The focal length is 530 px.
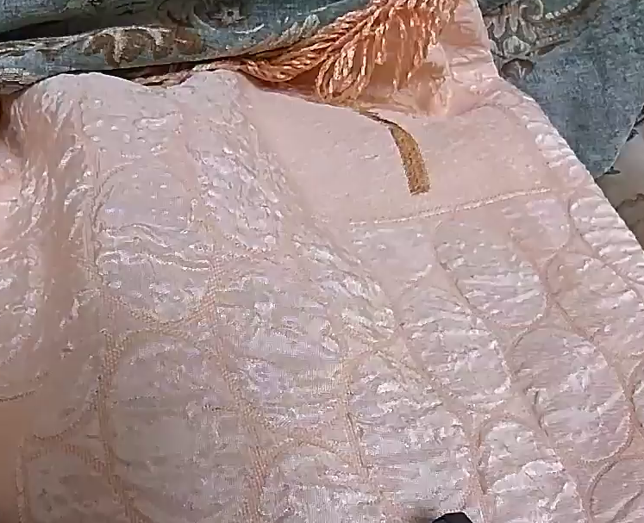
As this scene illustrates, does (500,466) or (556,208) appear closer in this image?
(500,466)

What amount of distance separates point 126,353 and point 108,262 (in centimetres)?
2.3

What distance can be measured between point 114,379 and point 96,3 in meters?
0.18

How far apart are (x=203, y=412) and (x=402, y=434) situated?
0.05 meters

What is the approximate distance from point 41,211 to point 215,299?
6.4 cm

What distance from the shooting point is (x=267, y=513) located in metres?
0.10

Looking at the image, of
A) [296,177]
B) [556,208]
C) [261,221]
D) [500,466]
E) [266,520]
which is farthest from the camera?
[556,208]

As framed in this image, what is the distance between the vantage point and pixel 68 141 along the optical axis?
13.9cm

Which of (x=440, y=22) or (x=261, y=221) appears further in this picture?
(x=440, y=22)

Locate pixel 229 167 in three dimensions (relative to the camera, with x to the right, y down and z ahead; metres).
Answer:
(-0.025, -0.027, 0.150)

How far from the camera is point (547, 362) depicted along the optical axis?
0.479 ft

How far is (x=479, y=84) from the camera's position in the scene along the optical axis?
244 mm

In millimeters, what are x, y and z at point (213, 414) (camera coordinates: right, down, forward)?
(-22, 32, 106)

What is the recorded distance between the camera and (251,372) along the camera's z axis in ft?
0.38

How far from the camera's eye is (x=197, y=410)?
0.10 metres

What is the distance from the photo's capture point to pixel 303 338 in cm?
12.7

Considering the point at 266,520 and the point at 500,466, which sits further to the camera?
the point at 500,466

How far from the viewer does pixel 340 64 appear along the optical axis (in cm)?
22.0

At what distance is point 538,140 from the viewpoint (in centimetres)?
21.3

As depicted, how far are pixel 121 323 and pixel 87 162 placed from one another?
52 mm

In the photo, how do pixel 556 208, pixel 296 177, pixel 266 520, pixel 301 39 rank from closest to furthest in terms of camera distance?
1. pixel 266 520
2. pixel 296 177
3. pixel 556 208
4. pixel 301 39

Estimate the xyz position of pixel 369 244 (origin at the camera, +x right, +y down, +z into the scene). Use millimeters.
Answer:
(14, -5, 160)

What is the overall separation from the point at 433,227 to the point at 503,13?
0.706 feet
